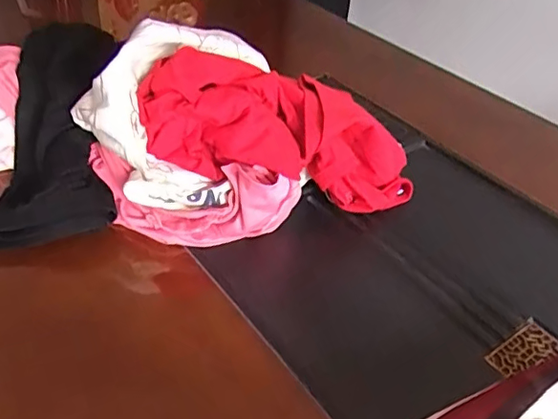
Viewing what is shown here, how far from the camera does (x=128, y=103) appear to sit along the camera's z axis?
48.3 cm

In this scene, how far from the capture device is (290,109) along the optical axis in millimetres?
538

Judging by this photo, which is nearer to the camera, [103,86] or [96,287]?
[103,86]

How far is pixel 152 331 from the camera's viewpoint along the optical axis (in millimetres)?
447

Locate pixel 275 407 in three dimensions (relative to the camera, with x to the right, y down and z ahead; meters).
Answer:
(-0.002, 0.146, 0.403)

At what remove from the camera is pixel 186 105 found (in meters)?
0.50

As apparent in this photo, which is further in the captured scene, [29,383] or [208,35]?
[208,35]

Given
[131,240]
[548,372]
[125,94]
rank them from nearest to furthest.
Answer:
[548,372], [125,94], [131,240]

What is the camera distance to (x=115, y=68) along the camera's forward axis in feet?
1.59

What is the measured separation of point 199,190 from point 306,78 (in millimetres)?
161

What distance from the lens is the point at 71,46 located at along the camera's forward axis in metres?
0.58

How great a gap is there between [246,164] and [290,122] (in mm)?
61

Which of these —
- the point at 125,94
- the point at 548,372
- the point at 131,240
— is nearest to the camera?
the point at 548,372

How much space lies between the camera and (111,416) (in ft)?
1.35

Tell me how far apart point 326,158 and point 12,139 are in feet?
1.10

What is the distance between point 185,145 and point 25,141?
174 millimetres

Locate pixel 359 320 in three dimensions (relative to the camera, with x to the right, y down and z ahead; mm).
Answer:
(80, 110, 542)

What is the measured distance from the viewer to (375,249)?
1.834ft

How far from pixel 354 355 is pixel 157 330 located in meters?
0.20

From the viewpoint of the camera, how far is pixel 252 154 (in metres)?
0.52

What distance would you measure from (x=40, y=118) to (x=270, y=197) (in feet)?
0.80

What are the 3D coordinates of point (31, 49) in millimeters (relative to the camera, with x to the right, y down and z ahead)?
(-259, -167, 572)
